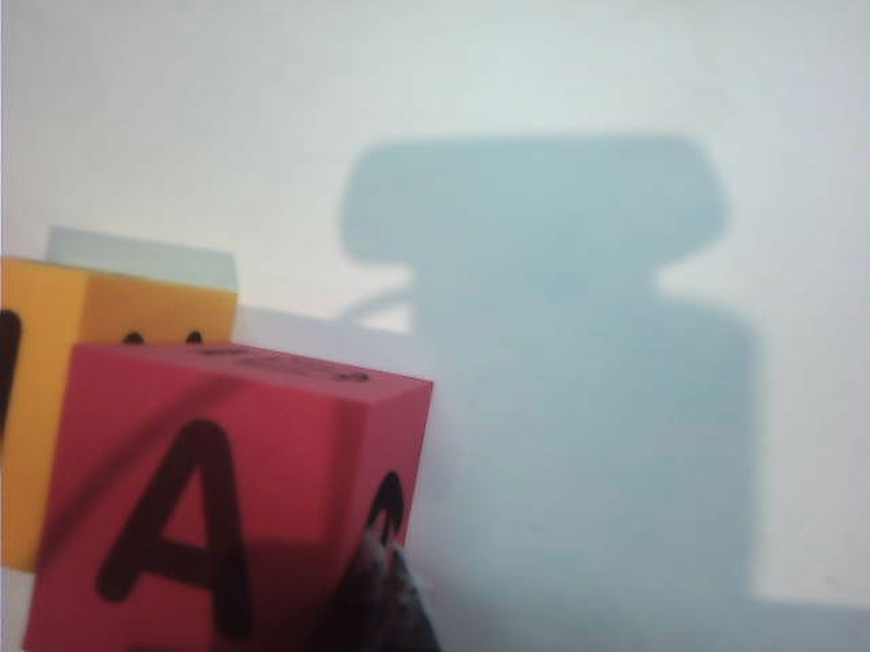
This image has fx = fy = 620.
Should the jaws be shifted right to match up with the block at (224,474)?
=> Nope
